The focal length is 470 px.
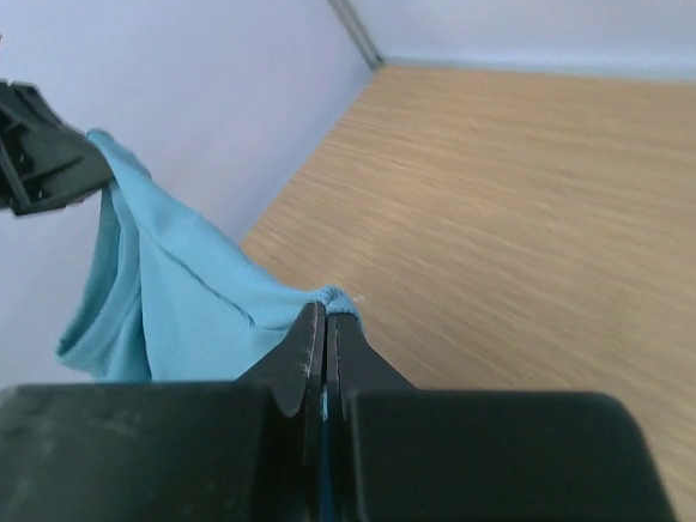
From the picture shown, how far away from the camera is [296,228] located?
83.0 centimetres

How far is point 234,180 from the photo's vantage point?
89.3 centimetres

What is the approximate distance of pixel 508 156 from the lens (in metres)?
0.664

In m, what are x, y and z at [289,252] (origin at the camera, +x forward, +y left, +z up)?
(0.802, 0.101, 0.015)

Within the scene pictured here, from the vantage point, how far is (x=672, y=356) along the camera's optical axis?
43.1 centimetres

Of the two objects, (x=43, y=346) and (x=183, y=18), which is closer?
(x=183, y=18)

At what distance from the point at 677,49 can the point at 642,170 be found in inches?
6.11

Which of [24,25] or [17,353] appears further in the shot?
[17,353]

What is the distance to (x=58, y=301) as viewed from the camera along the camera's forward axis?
2.571 ft

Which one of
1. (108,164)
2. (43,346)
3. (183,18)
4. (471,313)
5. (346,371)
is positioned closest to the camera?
(346,371)

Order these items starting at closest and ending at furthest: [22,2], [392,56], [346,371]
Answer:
[346,371]
[22,2]
[392,56]

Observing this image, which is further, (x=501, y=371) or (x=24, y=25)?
(x=24, y=25)

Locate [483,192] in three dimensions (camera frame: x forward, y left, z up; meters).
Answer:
(0.652, -0.187, 0.095)

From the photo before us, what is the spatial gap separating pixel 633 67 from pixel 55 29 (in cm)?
78.9

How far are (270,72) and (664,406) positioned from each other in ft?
2.535

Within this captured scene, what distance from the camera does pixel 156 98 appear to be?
0.756 metres

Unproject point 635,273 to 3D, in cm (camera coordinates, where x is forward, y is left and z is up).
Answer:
(48.8, -29.6, -1.3)

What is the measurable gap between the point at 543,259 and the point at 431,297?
0.460ft

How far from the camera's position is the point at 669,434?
0.403 m

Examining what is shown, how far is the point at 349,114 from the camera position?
94.2cm

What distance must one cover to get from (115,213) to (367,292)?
0.390 metres

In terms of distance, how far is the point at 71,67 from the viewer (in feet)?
2.196

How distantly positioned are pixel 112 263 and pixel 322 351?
0.297 m
